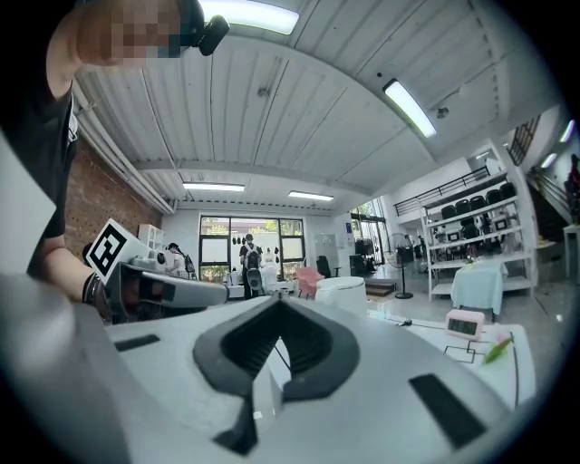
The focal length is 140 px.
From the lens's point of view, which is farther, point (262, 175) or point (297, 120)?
point (262, 175)

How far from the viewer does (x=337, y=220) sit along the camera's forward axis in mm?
5097

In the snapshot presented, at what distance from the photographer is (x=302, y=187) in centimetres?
339.8

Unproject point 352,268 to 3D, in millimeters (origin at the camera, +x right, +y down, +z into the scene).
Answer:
(2575, 1376, 4706)

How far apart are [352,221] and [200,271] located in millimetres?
5756

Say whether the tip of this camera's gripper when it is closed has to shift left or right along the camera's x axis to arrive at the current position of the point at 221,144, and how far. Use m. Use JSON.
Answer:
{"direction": "left", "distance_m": 0.962}

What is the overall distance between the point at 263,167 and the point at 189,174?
1.56 m

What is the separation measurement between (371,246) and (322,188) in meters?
3.32

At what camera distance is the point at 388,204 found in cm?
554.0

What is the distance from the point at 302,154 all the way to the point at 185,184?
88.84 inches

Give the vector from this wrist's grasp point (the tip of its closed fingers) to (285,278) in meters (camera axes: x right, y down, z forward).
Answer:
(0.077, 1.580, 4.525)

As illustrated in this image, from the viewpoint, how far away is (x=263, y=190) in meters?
3.47

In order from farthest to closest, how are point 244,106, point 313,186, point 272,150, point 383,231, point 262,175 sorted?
1. point 383,231
2. point 313,186
3. point 262,175
4. point 272,150
5. point 244,106

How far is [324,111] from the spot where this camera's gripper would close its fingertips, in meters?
2.12

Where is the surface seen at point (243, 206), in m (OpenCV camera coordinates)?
(-1.244, -0.807, 4.171)

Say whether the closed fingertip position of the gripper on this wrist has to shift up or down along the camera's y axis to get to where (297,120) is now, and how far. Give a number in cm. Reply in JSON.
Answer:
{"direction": "up", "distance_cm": 155.5}

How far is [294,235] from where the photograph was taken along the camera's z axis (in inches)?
196.83

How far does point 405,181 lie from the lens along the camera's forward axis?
8.415ft

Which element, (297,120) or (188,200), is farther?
(188,200)

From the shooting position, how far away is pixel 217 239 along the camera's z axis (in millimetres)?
4122

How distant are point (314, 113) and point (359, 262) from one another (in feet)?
15.69

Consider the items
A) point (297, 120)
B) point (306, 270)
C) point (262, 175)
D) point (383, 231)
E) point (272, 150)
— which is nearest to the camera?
point (297, 120)

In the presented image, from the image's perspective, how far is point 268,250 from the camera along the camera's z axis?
159.31 inches

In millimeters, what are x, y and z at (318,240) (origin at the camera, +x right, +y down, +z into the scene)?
(1193, 295, 4512)

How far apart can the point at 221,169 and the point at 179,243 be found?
281.4 centimetres

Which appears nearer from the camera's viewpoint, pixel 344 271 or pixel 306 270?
pixel 306 270

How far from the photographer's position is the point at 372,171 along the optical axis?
105.04 inches
